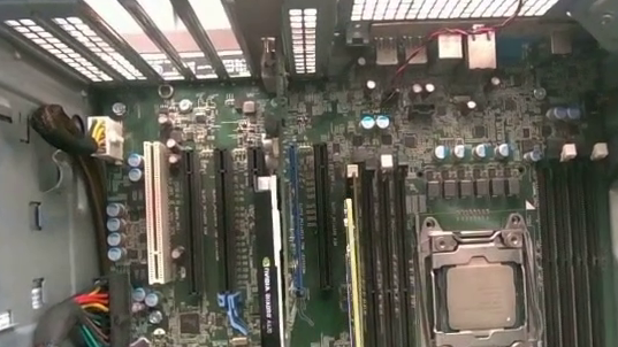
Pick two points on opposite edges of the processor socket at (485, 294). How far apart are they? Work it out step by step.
True size ~ 7.6 cm
Edges: (416, 299), (536, 291)
Size in the image = sqrt((536 - 416)**2 + (299 - 291)**2) = 120 px
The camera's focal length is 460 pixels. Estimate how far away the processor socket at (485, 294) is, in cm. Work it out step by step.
Distance = focal length * true size / size in the image = 460 * 7.6 / 120 = 29.1 cm
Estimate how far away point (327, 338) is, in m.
0.288
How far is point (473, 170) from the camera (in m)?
0.292
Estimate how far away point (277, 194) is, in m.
0.220
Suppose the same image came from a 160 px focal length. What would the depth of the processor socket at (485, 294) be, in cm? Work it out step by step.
Distance = focal length * true size / size in the image = 160 * 7.6 / 120 = 10.1 cm
